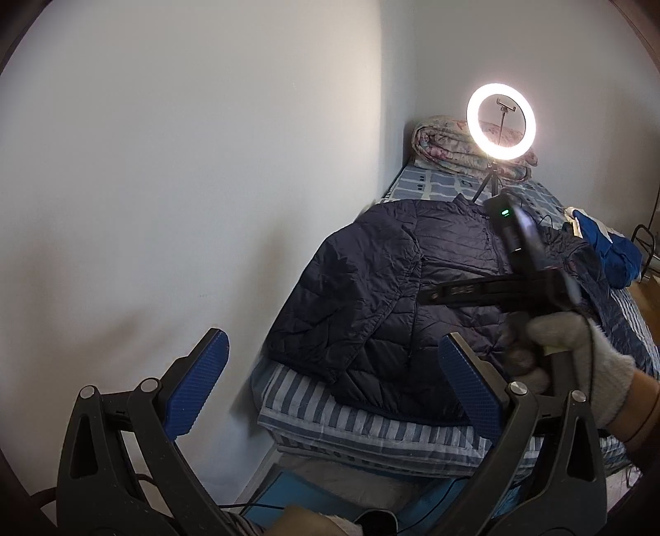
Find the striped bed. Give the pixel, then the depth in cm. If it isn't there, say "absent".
<371, 425>, 25.2 centimetres
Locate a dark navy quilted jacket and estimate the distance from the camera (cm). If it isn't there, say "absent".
<392, 289>, 42.3 centimetres
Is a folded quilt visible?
Yes
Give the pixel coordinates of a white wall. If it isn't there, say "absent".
<206, 206>
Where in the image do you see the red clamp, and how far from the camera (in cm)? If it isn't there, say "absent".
absent
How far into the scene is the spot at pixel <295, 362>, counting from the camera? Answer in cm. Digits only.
32.5
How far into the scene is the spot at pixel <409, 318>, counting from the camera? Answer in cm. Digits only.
34.9
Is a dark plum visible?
No
